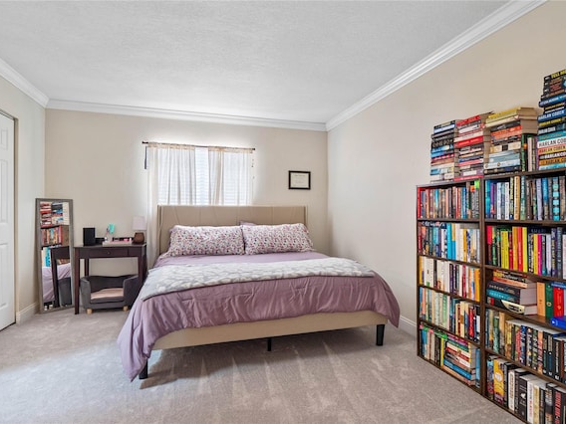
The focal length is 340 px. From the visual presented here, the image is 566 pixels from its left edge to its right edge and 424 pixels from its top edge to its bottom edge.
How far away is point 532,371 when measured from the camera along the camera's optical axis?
1.83 metres

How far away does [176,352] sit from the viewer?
288 cm

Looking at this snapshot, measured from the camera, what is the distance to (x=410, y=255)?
10.9ft

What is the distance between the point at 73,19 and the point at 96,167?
2362 mm

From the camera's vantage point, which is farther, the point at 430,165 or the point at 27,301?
the point at 27,301

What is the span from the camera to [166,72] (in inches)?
132

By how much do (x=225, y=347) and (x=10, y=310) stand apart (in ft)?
7.88

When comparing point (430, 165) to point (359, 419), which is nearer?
point (359, 419)

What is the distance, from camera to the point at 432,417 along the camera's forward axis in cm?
195

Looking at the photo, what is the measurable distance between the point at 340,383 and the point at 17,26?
3550 mm

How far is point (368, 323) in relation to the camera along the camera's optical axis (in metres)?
2.90

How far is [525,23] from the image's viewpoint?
7.23ft

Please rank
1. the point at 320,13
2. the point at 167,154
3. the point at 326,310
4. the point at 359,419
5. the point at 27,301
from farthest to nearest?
the point at 167,154
the point at 27,301
the point at 326,310
the point at 320,13
the point at 359,419

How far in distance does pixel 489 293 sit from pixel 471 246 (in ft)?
1.05

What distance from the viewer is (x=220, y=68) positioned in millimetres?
3244

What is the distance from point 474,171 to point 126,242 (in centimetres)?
395

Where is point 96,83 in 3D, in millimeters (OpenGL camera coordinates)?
(-2007, 1389, -3675)

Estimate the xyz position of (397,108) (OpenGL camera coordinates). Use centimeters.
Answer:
(121, 109, -354)

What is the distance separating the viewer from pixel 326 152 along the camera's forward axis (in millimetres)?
5338

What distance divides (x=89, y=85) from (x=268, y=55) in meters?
2.14

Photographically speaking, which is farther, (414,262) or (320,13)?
(414,262)

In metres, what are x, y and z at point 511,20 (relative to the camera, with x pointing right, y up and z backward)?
(1.58, 1.32, -2.29)

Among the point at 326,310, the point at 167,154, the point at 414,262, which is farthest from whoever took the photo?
the point at 167,154
